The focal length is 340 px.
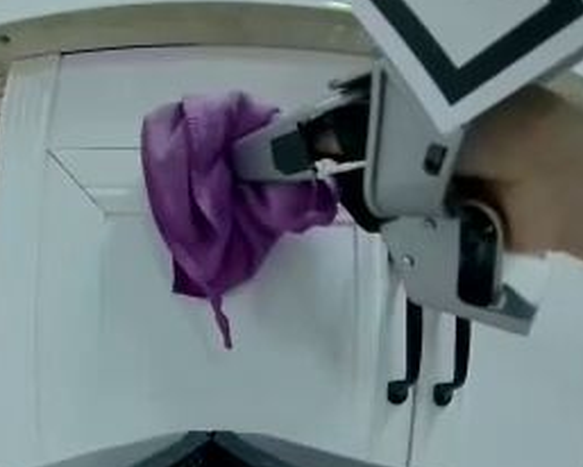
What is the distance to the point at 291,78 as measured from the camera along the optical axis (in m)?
0.267

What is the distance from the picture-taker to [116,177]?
0.740 ft

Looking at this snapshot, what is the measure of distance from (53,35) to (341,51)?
0.232 meters

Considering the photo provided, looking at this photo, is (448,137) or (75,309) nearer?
(448,137)

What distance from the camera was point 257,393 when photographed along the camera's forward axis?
22.6 centimetres

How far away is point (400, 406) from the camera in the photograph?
24.4 centimetres

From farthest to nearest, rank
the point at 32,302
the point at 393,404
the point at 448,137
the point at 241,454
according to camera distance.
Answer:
the point at 393,404 → the point at 32,302 → the point at 448,137 → the point at 241,454

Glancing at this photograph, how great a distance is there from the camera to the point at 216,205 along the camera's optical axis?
0.201 meters

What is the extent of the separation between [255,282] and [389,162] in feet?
0.463

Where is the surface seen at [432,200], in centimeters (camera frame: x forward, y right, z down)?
(12.3, 5.0, -1.2)

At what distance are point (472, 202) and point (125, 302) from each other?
213 millimetres

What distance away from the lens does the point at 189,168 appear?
19.4cm

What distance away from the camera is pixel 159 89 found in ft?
0.799

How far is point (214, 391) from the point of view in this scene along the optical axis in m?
0.220

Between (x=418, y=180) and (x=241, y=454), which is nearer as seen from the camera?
(x=241, y=454)

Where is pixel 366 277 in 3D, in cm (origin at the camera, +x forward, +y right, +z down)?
(25.6, 5.6, 3.2)

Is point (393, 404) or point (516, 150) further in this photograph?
point (393, 404)

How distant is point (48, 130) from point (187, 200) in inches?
5.54

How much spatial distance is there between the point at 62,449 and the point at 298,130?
26.8cm

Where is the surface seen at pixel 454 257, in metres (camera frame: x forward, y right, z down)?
(0.145, 0.070, 0.009)

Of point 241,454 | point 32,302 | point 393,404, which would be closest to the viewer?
point 241,454

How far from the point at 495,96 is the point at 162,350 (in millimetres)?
227

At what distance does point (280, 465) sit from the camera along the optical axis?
7.9 cm
